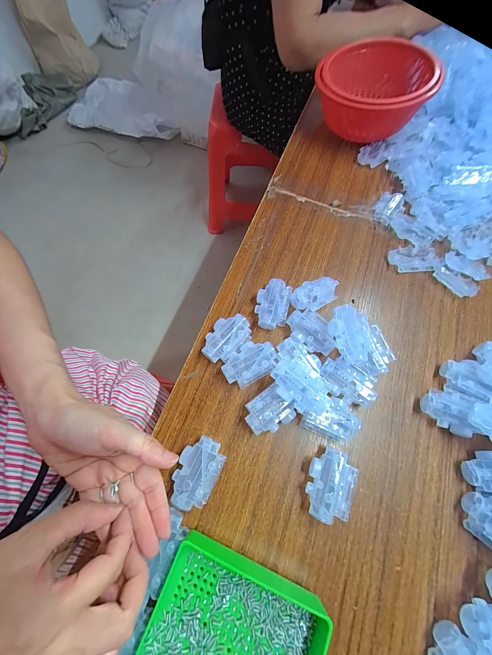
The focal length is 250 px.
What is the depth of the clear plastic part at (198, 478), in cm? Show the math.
Opposite edges: (210, 438), (180, 511)
Real size ≈ 8.7 cm
Size in the image = sqrt((210 - 180)^2 + (511 - 438)^2) = 79 px
Distance = focal length * real size / size in the image = 250 * 8.7 / 79 = 27.5 cm
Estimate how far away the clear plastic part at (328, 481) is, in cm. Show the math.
Opposite edges: (337, 450), (321, 522)
Real size ≈ 8.1 cm
Size in the image = sqrt((337 - 321)^2 + (522 - 450)^2) = 74 px
Distance = focal length * real size / size in the image = 250 * 8.1 / 74 = 27.4 cm
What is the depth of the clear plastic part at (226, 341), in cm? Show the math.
Opposite edges: (204, 355), (246, 318)
Real size ≈ 7.4 cm
Size in the image = sqrt((246 - 204)^2 + (355 - 318)^2) = 56 px
Distance = focal length * real size / size in the image = 250 * 7.4 / 56 = 33.0 cm
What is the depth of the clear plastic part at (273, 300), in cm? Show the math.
Opposite edges: (276, 278), (268, 329)
Real size ≈ 7.2 cm
Size in the image = sqrt((276 - 268)^2 + (329 - 278)^2) = 52 px
Distance = focal length * real size / size in the image = 250 * 7.2 / 52 = 34.6 cm
